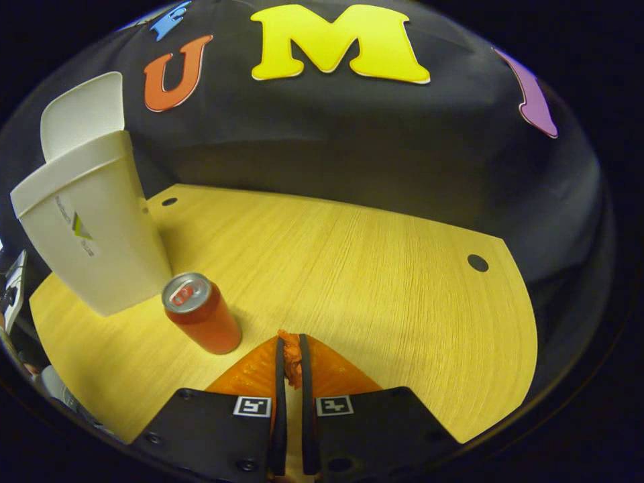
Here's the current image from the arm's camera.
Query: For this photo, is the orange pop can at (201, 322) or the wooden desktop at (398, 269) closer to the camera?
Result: The orange pop can.
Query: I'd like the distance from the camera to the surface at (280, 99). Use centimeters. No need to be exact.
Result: Around 35 cm.
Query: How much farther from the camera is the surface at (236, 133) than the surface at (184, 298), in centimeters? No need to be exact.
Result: Around 27 cm.
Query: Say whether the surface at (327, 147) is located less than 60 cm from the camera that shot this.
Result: Yes.
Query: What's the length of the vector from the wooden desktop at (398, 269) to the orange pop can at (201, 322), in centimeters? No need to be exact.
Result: Around 31 cm.
